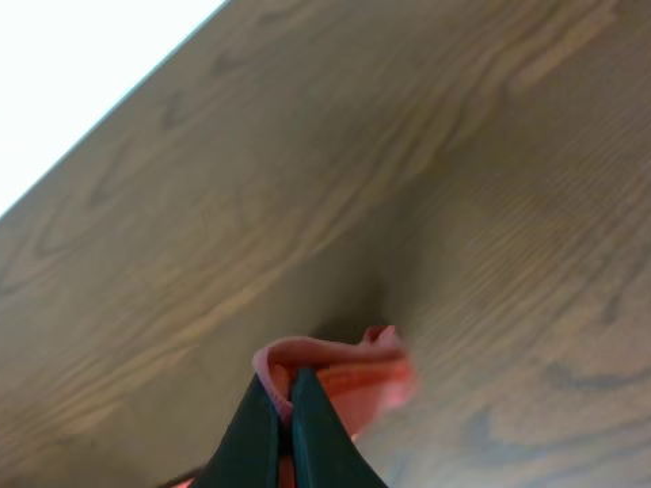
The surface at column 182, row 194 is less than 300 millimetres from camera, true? No
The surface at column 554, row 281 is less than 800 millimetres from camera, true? Yes
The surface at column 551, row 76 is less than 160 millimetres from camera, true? No
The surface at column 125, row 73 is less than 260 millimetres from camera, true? No
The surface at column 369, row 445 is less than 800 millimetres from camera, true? Yes
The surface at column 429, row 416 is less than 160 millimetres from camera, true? No
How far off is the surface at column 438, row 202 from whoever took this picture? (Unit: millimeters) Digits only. 388
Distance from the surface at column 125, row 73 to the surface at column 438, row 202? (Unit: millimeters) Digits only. 419
